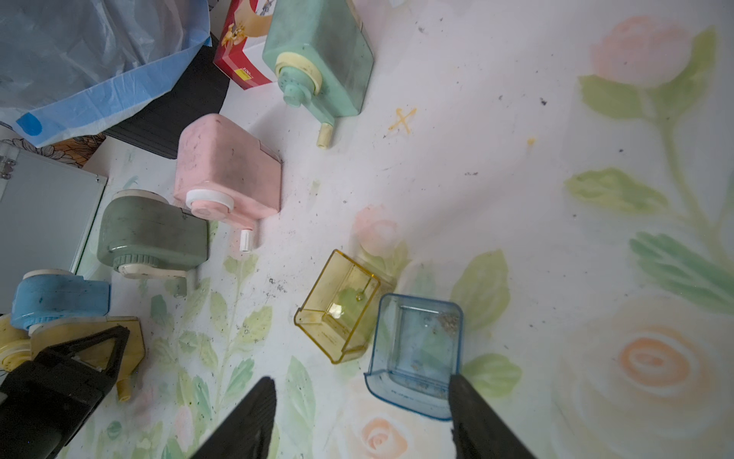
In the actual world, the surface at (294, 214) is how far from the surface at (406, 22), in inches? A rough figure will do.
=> 8in
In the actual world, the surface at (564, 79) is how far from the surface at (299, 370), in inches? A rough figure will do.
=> 11in
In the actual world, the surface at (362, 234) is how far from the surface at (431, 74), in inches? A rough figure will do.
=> 5in
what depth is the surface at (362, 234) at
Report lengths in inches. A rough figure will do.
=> 8in
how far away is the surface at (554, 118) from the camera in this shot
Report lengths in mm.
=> 162mm
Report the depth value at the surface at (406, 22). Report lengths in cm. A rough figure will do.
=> 23cm
